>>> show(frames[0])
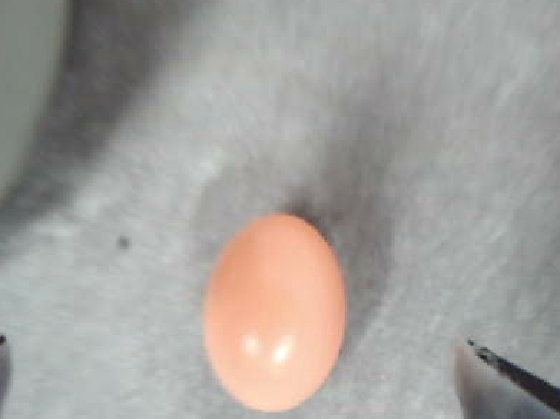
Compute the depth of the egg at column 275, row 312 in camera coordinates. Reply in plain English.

It's 18.1 cm away.

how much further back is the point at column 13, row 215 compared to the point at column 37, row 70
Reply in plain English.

Just about 3.7 cm.

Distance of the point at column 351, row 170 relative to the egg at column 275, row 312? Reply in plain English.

My estimate is 6.5 cm.

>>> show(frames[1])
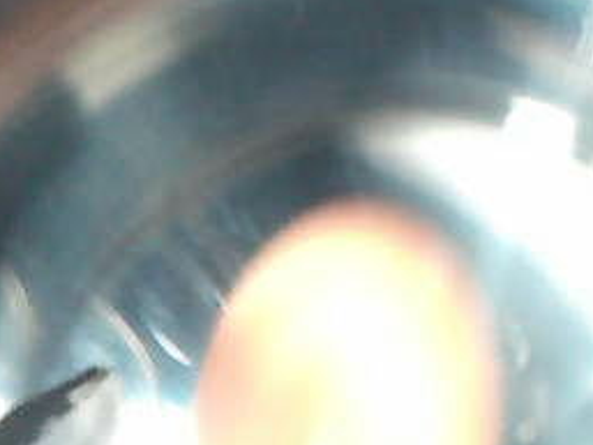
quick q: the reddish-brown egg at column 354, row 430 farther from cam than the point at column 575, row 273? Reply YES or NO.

NO

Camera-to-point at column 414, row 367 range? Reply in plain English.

About 13.5 cm from the camera.

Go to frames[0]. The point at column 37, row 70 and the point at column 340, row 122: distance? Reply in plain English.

Estimated: 10.1 cm.

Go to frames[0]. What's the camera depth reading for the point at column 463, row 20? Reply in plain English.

About 22.7 cm from the camera.

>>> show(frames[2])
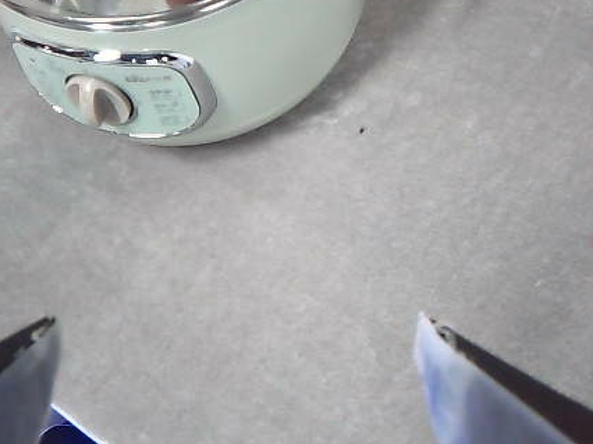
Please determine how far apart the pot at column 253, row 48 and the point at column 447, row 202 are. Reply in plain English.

They're about 15.6 cm apart.

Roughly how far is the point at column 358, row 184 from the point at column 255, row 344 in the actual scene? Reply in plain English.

Estimated: 12.3 cm.

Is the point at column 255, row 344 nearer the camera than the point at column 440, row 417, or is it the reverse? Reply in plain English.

That's the point at column 440, row 417.

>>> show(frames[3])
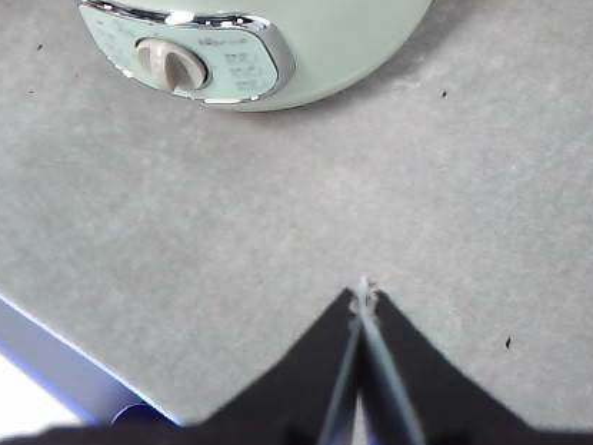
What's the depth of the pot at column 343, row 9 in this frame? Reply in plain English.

34.1 cm or so.

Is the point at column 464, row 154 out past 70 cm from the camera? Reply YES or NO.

NO

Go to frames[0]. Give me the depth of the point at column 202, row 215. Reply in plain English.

Estimated at 22.8 cm.

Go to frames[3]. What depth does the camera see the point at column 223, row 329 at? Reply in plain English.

The camera is 39.2 cm from the point at column 223, row 329.

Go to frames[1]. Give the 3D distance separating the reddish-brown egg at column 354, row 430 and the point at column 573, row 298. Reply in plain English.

The distance is about 7.2 cm.

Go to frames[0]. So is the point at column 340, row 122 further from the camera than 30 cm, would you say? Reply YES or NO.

NO

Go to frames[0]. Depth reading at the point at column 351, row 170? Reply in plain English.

22.3 cm from the camera.

